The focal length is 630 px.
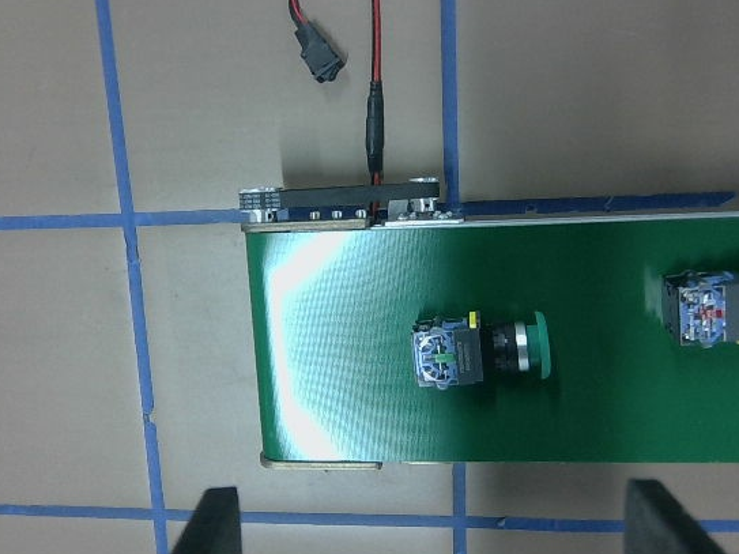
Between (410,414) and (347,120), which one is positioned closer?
(410,414)

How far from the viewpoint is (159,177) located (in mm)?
461

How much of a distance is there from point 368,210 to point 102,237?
21.4cm

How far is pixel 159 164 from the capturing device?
0.459 m

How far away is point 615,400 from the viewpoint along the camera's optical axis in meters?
0.374

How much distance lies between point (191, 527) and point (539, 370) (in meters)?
0.286

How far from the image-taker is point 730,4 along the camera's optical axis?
39.5 cm

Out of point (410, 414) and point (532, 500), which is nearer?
point (410, 414)

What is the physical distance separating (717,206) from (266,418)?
0.330 m

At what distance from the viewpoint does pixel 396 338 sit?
15.19 inches

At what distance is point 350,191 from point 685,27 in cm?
24.0

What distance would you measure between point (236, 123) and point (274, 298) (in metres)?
0.139

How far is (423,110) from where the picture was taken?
429 mm

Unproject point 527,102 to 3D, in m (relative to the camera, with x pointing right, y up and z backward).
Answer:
(0.106, 0.117, -0.421)

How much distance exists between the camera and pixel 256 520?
1.654ft

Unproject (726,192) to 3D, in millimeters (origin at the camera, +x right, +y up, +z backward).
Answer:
(237, 56, -416)

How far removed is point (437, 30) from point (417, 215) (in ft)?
0.418

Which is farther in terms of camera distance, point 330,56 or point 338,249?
point 330,56

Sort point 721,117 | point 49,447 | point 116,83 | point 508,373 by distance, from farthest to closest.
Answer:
point 49,447, point 116,83, point 721,117, point 508,373

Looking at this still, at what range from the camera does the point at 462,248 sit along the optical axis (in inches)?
14.63

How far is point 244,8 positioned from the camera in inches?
16.96

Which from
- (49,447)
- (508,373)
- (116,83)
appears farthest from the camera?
(49,447)

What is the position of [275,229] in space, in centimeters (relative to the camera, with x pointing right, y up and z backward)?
(-5.7, 2.9, -38.5)
